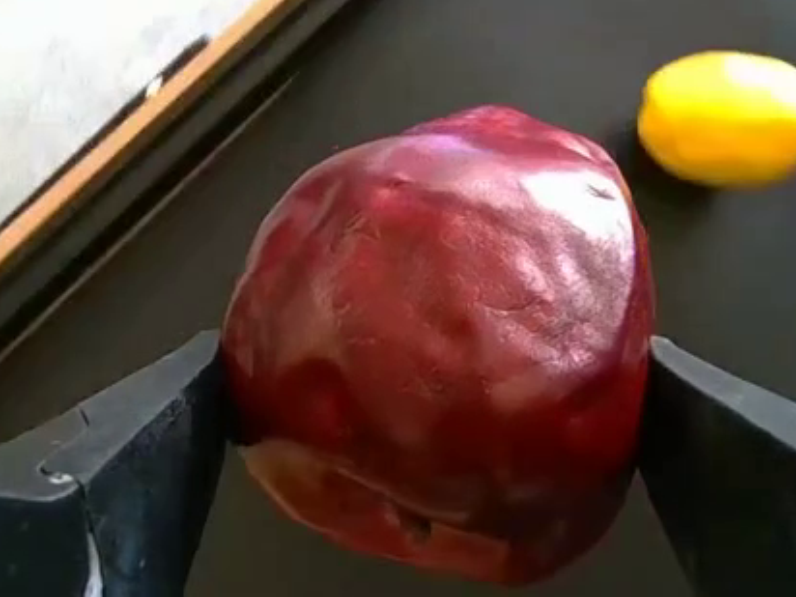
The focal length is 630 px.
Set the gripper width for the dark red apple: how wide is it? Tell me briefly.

Around 0.062m across.

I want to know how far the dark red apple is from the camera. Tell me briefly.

Estimated at 0.082m.

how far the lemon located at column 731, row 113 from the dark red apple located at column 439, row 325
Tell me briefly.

Around 0.210m.

